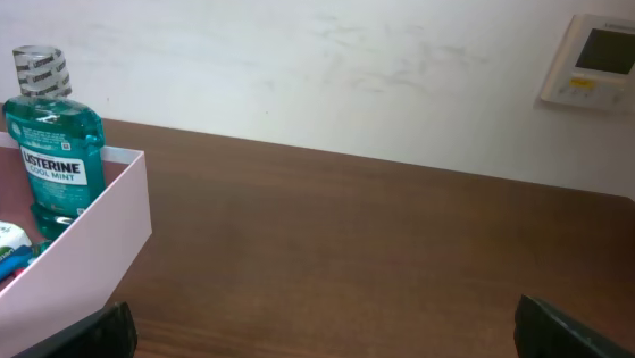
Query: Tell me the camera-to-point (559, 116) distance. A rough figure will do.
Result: 58 centimeters.
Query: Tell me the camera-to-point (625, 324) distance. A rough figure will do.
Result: 36 centimeters.
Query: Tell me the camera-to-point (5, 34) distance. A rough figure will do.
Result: 57 centimeters.
